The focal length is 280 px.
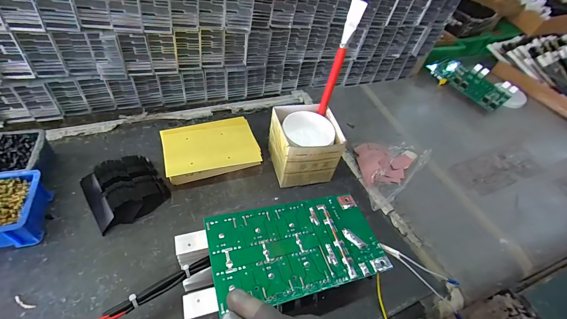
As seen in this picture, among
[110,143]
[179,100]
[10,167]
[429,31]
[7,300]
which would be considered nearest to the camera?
[7,300]

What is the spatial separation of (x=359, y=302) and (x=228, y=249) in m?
0.211

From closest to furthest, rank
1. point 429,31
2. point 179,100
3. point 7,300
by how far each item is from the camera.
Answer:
point 7,300, point 179,100, point 429,31

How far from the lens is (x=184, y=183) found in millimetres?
507

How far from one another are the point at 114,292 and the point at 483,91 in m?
1.247

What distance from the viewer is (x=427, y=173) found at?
0.635 metres

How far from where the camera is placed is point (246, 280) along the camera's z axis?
1.049ft

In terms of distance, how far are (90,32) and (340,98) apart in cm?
60.7

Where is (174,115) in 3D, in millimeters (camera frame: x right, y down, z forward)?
(-246, -100, 628)

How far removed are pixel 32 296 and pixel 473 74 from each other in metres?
1.495

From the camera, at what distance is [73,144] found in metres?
0.536

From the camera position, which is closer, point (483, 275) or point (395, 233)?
point (395, 233)

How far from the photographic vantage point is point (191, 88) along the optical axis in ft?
2.114

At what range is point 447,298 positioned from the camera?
0.425 m

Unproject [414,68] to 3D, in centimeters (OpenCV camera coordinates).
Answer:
(47.2, -32.9, 99.8)

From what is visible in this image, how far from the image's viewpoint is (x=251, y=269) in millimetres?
329

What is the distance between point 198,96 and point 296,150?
0.331 metres

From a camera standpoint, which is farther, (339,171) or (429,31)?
(429,31)

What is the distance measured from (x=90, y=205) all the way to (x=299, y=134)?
38.5cm

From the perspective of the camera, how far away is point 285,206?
1.318 ft

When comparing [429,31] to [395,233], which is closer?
[395,233]

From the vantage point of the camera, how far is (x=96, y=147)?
542 mm

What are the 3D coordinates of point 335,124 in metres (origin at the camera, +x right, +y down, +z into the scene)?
(0.097, -0.066, 0.518)
